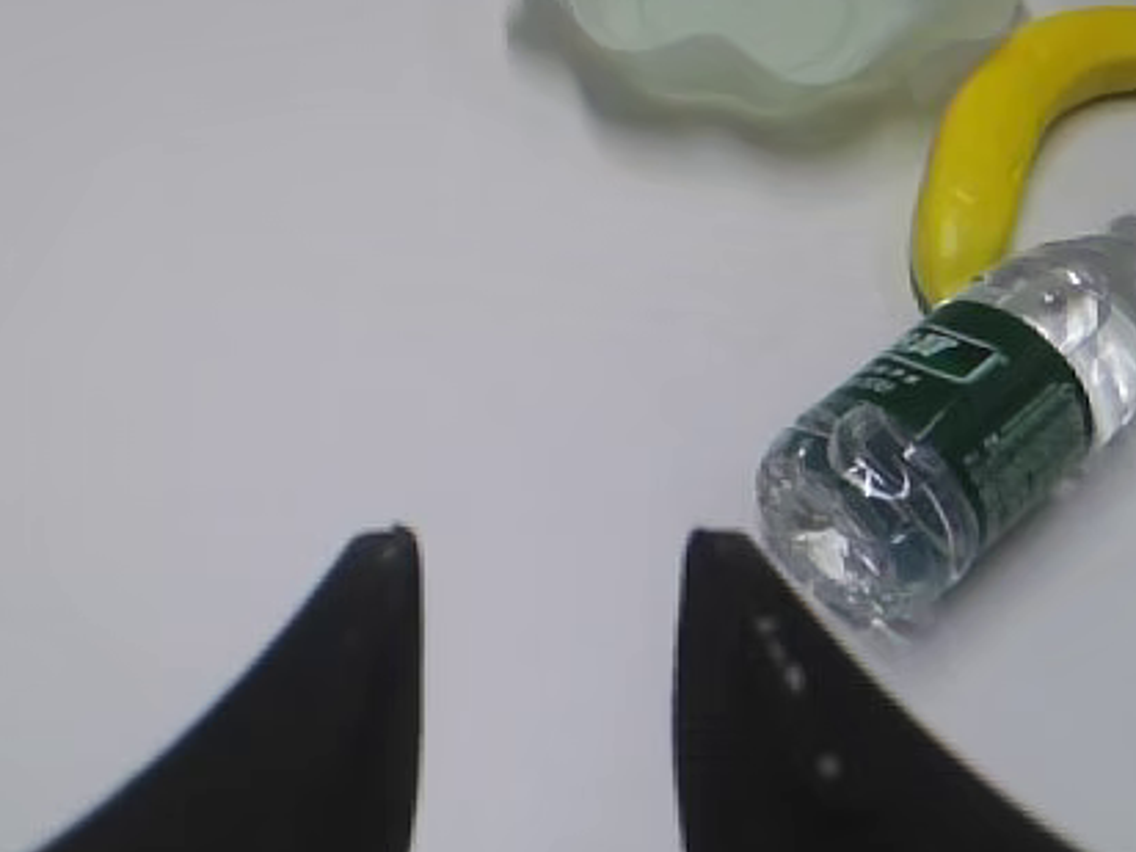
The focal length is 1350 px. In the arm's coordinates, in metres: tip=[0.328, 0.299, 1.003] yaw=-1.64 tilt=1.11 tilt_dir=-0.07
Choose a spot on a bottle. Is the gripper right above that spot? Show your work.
Bottle: pixel (974, 439)
Where the gripper would land: below the image
Offset right in the image ≈ 0.113 m
Offset up in the image ≈ 0.146 m
Image right, in the arm's axes = (cos(yaw), sin(yaw)) = (cos(-1.64), sin(-1.64)) = (-0.069, -0.998)
Image up, in the arm's axes = (-sin(yaw), cos(yaw)) = (0.998, -0.069)
Move = offset right × image right + offset up × image up = 0.113 × (-0.069, -0.998) + 0.146 × (0.998, -0.069) = (0.138, -0.123) m
Goal = tip + move = (0.328, 0.299) + (0.138, -0.123) = (0.466, 0.176) m
Length of the move = √(0.138² + (-0.123)²) = 0.185 m
Lined up (within 0.02 m)? 0.185 ≥ 0.02, so no
